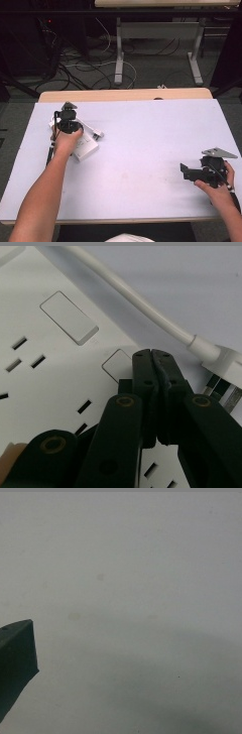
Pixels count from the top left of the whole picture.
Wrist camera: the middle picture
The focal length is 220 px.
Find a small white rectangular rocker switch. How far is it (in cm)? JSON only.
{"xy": [116, 364], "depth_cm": 11.2}
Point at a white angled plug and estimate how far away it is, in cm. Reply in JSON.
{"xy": [240, 378], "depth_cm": 11.6}
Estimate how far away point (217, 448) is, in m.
0.055
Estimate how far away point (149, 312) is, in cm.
12.6
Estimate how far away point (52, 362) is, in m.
0.107
